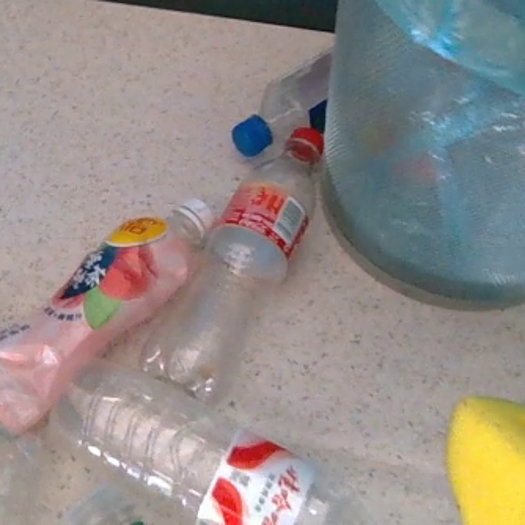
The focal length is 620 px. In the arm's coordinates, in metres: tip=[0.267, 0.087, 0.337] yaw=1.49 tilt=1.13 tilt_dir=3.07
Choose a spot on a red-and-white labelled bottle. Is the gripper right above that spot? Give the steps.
Red-and-white labelled bottle: at (231, 486)
Going straight down, the gripper lands: below the image
Gap right in the image ≈ 0.008 m
Gap up in the image ≈ 0.056 m
Image right, in the arm's axes = (cos(yaw), sin(yaw)) = (cos(1.49), sin(1.49)) = (0.081, 0.997)
Image up, in the arm's axes = (-sin(yaw), cos(yaw)) = (-0.997, 0.081)
Move = gap right × image right + gap up × image up = 0.008 × (0.081, 0.997) + 0.056 × (-0.997, 0.081) = (-0.055, 0.013) m
Target = tip + move = (0.267, 0.087) + (-0.055, 0.013) = (0.212, 0.100) m
Length of the move = √((-0.055)² + 0.013²) = 0.057 m
Lined up (within 0.02 m)? 0.057 ≥ 0.02, so no
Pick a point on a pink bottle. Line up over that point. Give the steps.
Pink bottle: at (90, 305)
Going straight down, the gripper lands: below the image
Gap right in the image ≈ -0.081 m
Gap up in the image ≈ 0.167 m
Image right, in the arm's axes = (cos(yaw), sin(yaw)) = (cos(1.49), sin(1.49)) = (0.081, 0.997)
Image up, in the arm's axes = (-sin(yaw), cos(yaw)) = (-0.997, 0.081)
Move = gap right × image right + gap up × image up = -0.081 × (0.081, 0.997) + 0.167 × (-0.997, 0.081) = (-0.173, -0.067) m
Target = tip + move = (0.267, 0.087) + (-0.173, -0.067) = (0.094, 0.020) m
Length of the move = √((-0.173)² + (-0.067)²) = 0.186 m
Already lined up (within 0.02 m)? 0.186 ≥ 0.02, so no
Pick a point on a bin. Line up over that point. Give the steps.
Bin: at (499, 132)
Going straight down, the gripper lands: below the image
Gap right in the image ≈ 0.149 m
Gap up in the image ≈ 0.195 m
Image right, in the arm's axes = (cos(yaw), sin(yaw)) = (cos(1.49), sin(1.49)) = (0.081, 0.997)
Image up, in the arm's axes = (-sin(yaw), cos(yaw)) = (-0.997, 0.081)
Move = gap right × image right + gap up × image up = 0.149 × (0.081, 0.997) + 0.195 × (-0.997, 0.081) = (-0.182, 0.164) m
Target = tip + move = (0.267, 0.087) + (-0.182, 0.164) = (0.085, 0.251) m
Length of the move = √((-0.182)² + 0.164²) = 0.245 m
Already lined up (within 0.02 m)? 0.245 ≥ 0.02, so no
